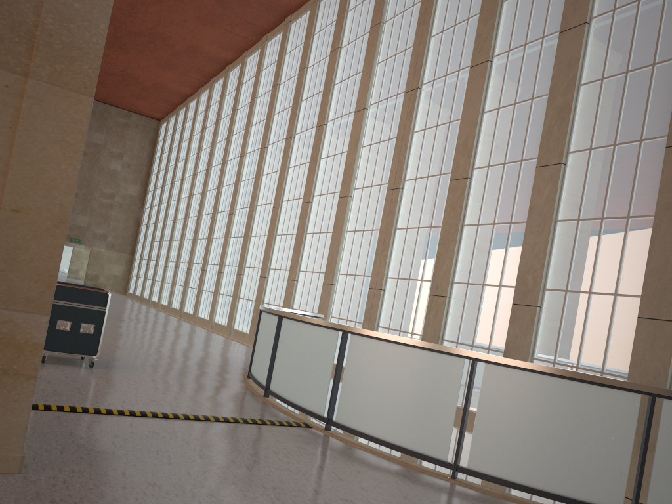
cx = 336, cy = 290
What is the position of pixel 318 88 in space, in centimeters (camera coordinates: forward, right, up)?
(2713, -81, 943)

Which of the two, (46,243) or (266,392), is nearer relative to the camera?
(46,243)

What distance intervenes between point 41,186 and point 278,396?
659cm

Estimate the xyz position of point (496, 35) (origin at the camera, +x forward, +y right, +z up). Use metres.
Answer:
(16.99, 4.69, 7.46)

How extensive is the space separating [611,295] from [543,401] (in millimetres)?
6007

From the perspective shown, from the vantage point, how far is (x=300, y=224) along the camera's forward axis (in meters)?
25.9

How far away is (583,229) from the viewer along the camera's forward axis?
1330cm

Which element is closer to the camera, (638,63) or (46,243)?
(46,243)

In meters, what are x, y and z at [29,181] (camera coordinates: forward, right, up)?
(5.20, -2.74, 0.97)

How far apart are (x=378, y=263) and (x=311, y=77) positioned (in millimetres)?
12583

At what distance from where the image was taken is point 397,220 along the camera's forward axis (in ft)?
64.5

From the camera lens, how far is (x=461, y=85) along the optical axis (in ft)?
59.2

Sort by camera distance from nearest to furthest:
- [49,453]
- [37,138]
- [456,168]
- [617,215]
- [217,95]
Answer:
[37,138]
[49,453]
[617,215]
[456,168]
[217,95]

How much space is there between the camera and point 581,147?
13752mm

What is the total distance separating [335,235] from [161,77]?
29.8m

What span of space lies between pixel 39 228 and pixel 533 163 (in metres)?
12.7

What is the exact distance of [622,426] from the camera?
715cm

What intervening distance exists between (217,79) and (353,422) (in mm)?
38532

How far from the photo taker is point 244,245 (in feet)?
103

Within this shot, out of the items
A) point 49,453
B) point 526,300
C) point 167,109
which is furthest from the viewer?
point 167,109

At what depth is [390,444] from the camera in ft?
27.9

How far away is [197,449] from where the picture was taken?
709 cm

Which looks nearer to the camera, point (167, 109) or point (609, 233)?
point (609, 233)
